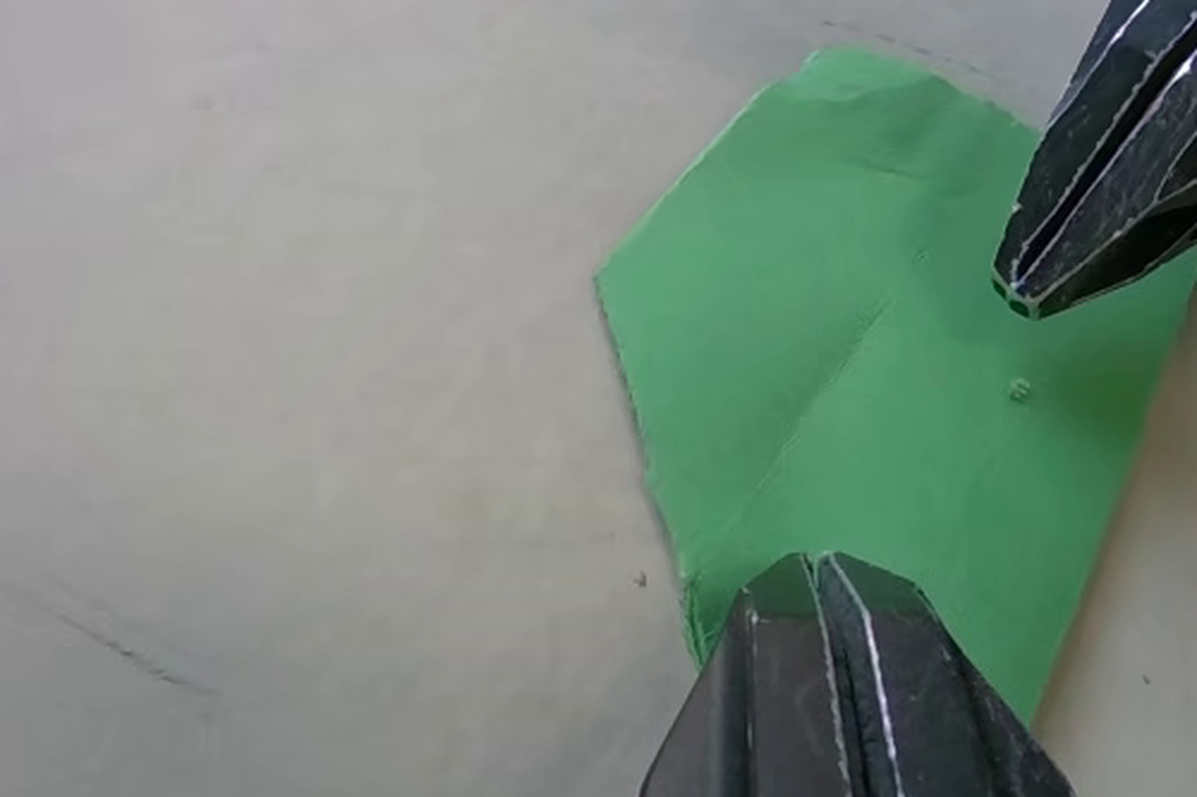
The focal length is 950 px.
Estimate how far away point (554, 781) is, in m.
0.086
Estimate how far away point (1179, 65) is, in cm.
9.9
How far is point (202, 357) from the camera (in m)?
0.105
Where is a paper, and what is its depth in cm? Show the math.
Location: (841, 393)
Edges: (599, 288), (1125, 474)
Size in the image = √((1125 − 599)² + (474 − 288)²) = 558 px
True size ≈ 7.1 cm
Depth = focal length × true size ÷ size in the image = 950 × 7.1 ÷ 558 = 12.1 cm
